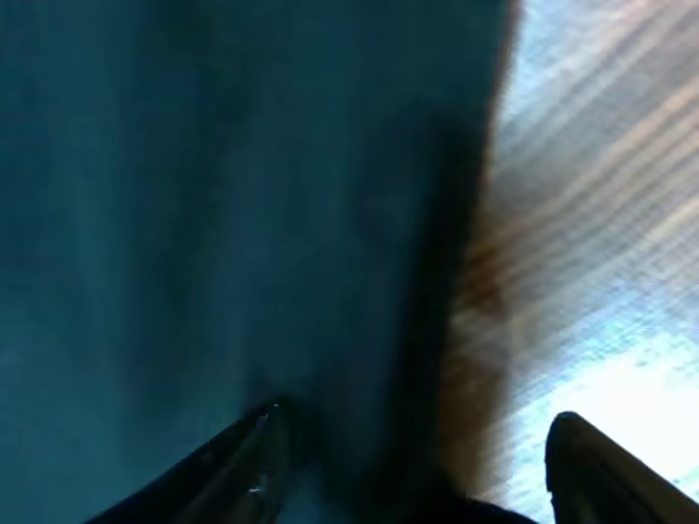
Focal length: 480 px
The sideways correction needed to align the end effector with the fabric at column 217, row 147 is 4.7cm left.
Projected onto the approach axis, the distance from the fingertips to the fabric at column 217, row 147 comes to 4.0cm.
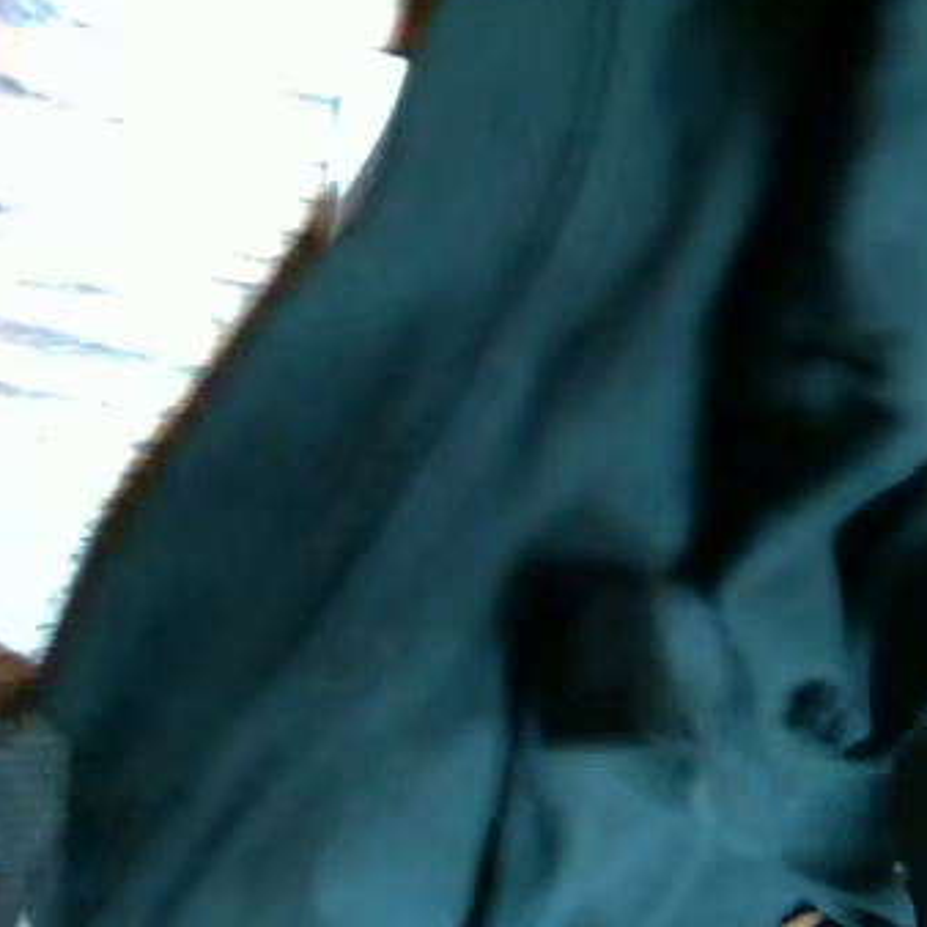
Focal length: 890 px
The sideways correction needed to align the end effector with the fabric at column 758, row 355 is 3.7cm right.
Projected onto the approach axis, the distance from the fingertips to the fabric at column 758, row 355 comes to 3.8cm.
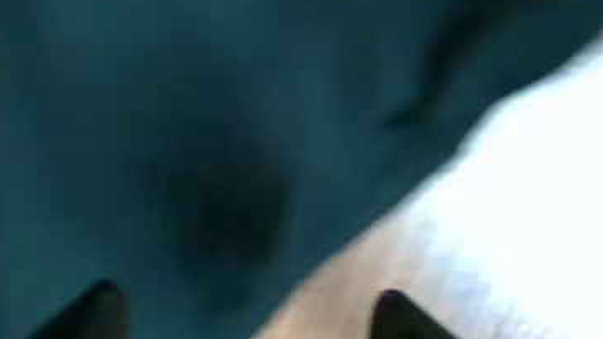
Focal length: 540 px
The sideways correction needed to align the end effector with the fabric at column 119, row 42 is 3.6cm left.
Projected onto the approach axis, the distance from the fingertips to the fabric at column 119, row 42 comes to 7.1cm.
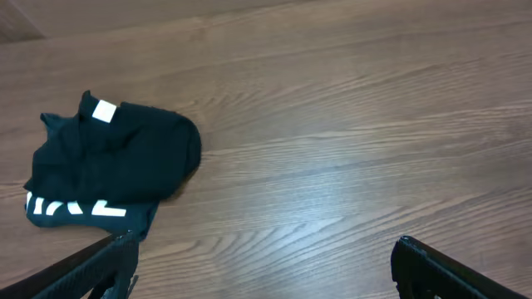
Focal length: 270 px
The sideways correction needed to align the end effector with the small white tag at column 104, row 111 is 26.4cm left.
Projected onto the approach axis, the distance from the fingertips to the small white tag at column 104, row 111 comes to 34.7cm.
